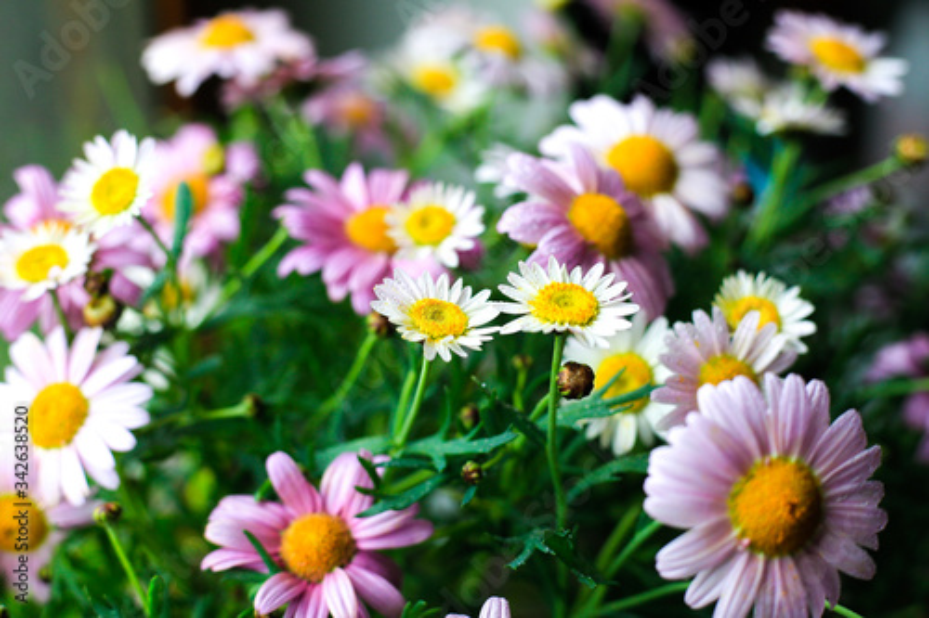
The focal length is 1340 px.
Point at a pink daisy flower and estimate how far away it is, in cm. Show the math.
Location: (588, 223)
Opposite edges: (508, 164), (673, 286)
Apparent size = sqrt((673 - 508)^2 + (286 - 164)^2) = 205 px
True size ≈ 3.7 cm
Distance = focal length * true size / apparent size = 1340 * 3.7 / 205 = 24.2 cm
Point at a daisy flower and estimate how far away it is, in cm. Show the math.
Location: (651, 160)
Opposite edges: (573, 104), (725, 212)
Apparent size = sqrt((725 - 573)^2 + (212 - 104)^2) = 186 px
True size ≈ 3.9 cm
Distance = focal length * true size / apparent size = 1340 * 3.9 / 186 = 28.1 cm
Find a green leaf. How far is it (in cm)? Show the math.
Location: (405, 496)
Opposite edges: (359, 516), (448, 477)
Apparent size = sqrt((448 - 359)^2 + (516 - 477)^2) = 97 px
True size ≈ 1.6 cm
Distance = focal length * true size / apparent size = 1340 * 1.6 / 97 = 22.1 cm
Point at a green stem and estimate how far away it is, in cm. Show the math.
Location: (554, 433)
Opposite edges: (556, 334), (560, 527)
Apparent size = sqrt((560 - 556)^2 + (527 - 334)^2) = 193 px
True size ≈ 3.2 cm
Distance = focal length * true size / apparent size = 1340 * 3.2 / 193 = 22.2 cm
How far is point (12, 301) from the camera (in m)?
0.243
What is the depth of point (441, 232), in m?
0.245
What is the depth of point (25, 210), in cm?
25.4
